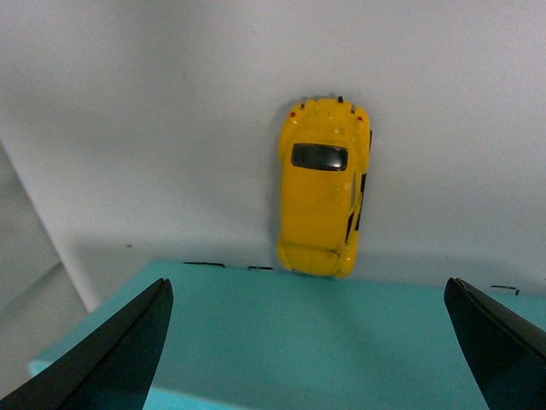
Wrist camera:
Along the tool axis, the toy sits beyond the tool tip by 67 mm.
To line the gripper up with the toy, it needs to move 15 mm to the right.
